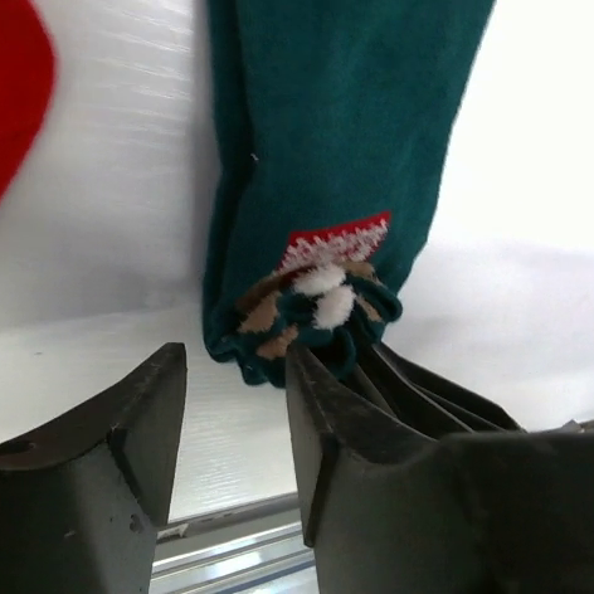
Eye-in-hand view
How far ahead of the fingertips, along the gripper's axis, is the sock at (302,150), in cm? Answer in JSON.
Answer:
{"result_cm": 4}
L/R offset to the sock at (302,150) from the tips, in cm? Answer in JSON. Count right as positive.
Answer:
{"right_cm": 2}
